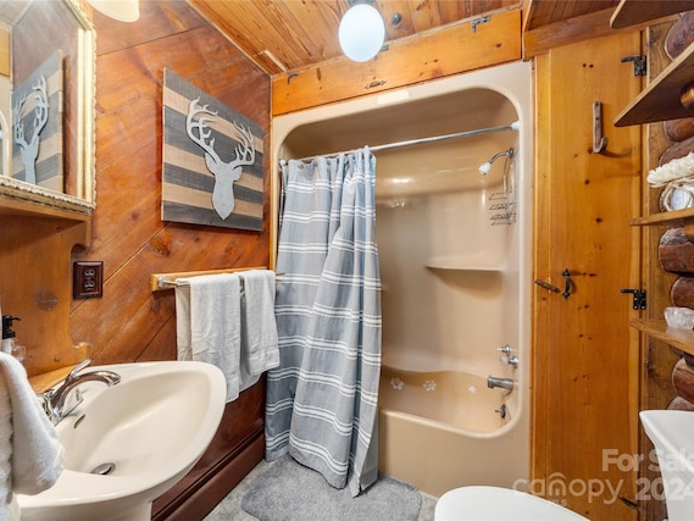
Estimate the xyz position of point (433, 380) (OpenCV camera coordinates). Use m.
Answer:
(0.59, 0.82, 1.90)

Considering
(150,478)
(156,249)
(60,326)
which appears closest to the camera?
(150,478)

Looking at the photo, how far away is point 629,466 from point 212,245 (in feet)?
6.40

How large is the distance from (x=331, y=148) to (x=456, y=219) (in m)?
1.04

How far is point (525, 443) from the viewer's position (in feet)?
3.98

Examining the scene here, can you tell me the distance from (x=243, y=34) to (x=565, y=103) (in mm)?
1537

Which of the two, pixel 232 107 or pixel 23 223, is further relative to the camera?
pixel 232 107

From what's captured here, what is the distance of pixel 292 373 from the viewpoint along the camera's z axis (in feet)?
5.29

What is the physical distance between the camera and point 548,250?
1.18 meters

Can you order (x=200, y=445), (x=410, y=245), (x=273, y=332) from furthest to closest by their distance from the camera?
(x=410, y=245) → (x=273, y=332) → (x=200, y=445)

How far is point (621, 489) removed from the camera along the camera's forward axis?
110 cm

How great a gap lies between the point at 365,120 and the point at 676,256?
4.87 feet

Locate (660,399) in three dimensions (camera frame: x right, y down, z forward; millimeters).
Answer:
(1135, 504, 1039)

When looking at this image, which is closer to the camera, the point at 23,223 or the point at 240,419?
the point at 23,223

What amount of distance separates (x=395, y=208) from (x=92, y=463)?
1.98 meters

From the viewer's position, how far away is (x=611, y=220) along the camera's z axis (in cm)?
112

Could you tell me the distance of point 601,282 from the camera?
1.13m

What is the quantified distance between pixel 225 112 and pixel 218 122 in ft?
0.26

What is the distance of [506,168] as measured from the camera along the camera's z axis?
5.38 feet

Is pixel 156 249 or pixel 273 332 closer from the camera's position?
pixel 156 249

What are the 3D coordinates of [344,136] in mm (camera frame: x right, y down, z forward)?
(-25, -849, 1863)

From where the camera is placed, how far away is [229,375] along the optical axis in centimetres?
116

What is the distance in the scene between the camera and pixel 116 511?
49 cm
